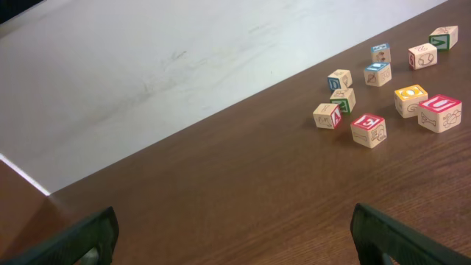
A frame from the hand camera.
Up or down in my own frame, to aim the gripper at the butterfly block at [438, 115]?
Go down.
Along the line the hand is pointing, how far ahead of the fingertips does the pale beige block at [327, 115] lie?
Still 27.5 cm.
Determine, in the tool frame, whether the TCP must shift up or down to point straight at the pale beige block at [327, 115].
You'd move down.
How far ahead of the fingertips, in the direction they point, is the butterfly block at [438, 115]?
18.8 cm.
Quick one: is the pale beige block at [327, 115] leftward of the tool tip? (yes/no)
no
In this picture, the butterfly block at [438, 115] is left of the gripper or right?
right
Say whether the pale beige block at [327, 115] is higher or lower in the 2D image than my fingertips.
The pale beige block at [327, 115] is higher in the 2D image.
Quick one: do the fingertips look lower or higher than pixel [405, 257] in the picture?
In the picture, the fingertips appear higher than pixel [405, 257].
